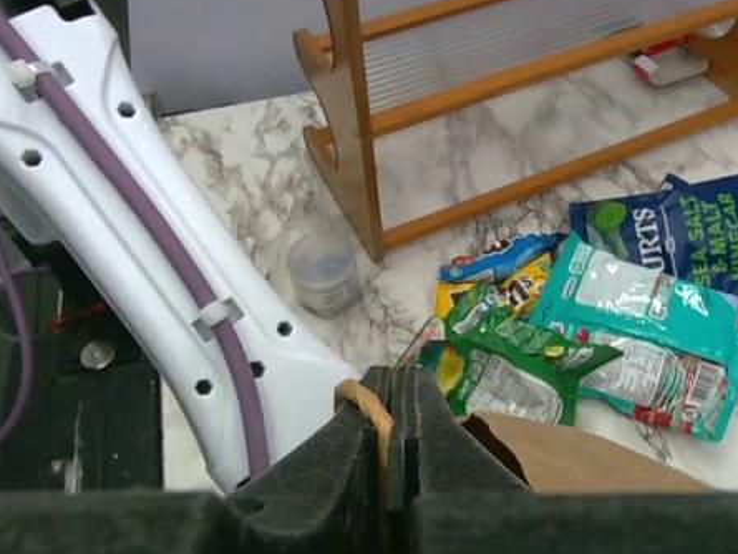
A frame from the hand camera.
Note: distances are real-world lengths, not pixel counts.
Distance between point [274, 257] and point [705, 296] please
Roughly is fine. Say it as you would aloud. Thirty-nine centimetres
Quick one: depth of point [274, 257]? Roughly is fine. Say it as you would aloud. Sixty-five centimetres
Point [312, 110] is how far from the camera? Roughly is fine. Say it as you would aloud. Seventy-nine centimetres
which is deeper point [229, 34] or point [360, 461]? Point [229, 34]
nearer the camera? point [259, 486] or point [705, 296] Point [259, 486]
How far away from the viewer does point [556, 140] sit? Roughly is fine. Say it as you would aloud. Seventy-one centimetres
